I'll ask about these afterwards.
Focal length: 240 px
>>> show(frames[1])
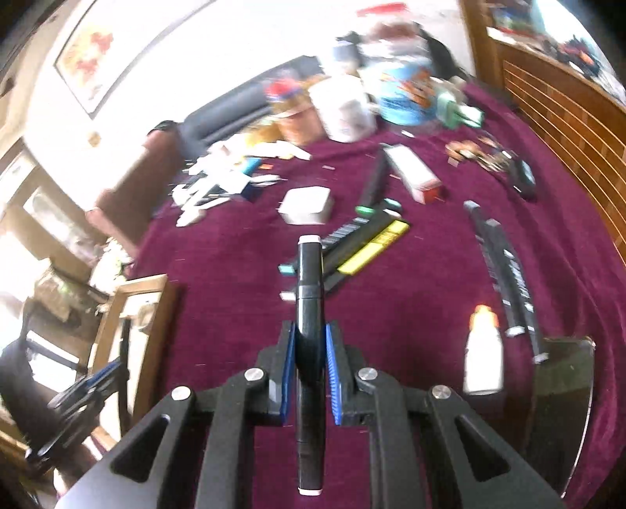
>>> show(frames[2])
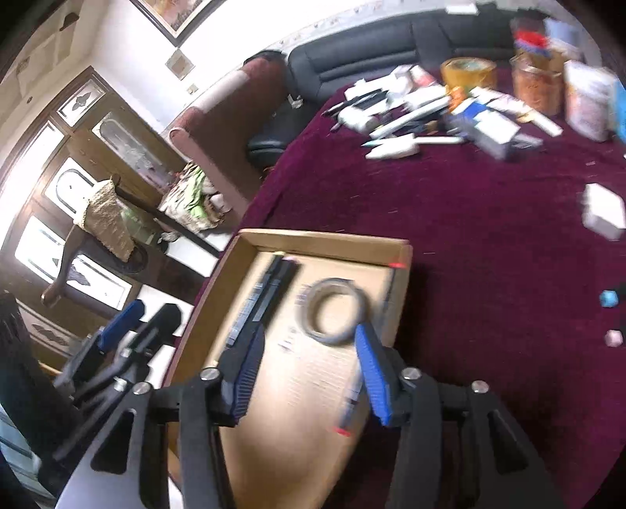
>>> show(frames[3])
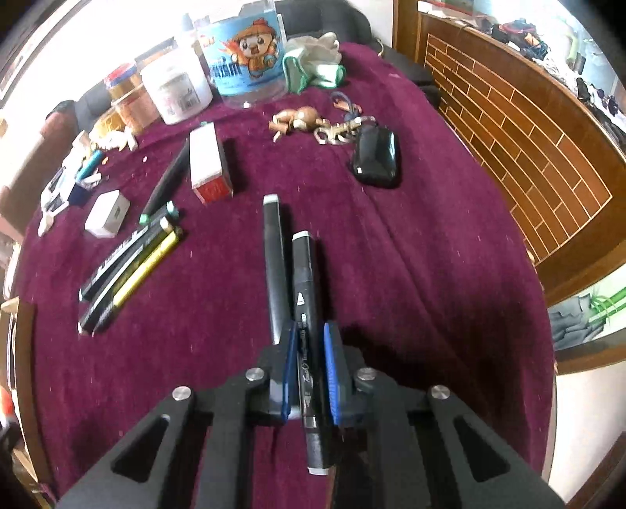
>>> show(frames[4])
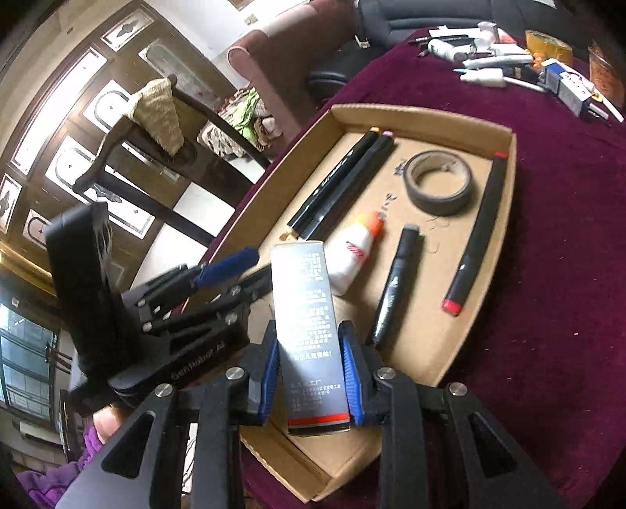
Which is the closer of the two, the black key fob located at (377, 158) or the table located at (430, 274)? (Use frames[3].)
The table
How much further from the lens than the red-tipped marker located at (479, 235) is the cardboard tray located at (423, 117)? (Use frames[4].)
4.2 centimetres
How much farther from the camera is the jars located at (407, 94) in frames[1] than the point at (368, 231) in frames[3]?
10.6 centimetres
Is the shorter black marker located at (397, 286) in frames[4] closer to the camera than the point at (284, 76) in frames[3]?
Yes
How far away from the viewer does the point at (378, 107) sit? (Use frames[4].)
20.0 centimetres
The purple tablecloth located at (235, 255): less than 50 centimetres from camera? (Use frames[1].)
Yes
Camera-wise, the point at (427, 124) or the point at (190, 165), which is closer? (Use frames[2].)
The point at (427, 124)
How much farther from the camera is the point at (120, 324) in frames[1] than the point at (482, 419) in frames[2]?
32.7 centimetres
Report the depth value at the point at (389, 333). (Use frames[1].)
19.6 centimetres
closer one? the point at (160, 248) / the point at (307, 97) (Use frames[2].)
The point at (307, 97)
